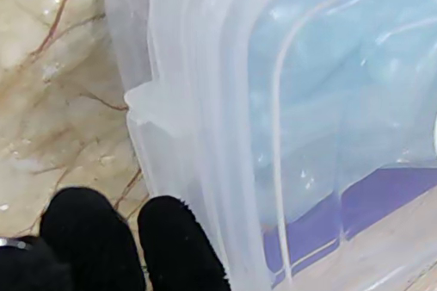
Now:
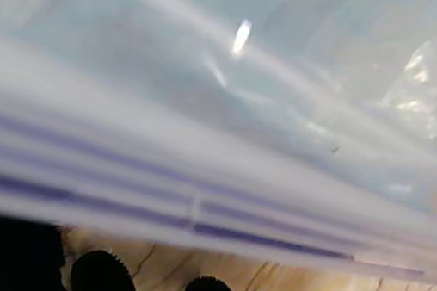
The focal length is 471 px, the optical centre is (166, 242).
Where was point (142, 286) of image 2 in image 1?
hidden
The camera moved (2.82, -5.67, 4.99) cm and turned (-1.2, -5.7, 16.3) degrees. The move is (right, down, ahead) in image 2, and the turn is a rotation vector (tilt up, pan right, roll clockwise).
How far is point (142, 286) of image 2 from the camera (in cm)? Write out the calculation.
Same point in image 1: hidden, so can't triangulate
Depth by eye ≈ 15.4 cm
